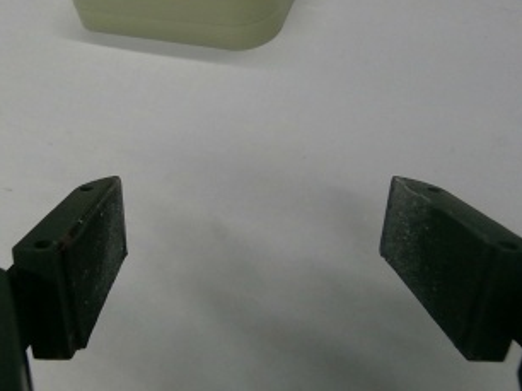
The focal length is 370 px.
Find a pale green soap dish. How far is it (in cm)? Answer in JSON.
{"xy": [222, 14], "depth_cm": 17.2}
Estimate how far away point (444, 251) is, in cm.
7.8
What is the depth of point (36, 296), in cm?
6.7
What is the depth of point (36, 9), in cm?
23.8
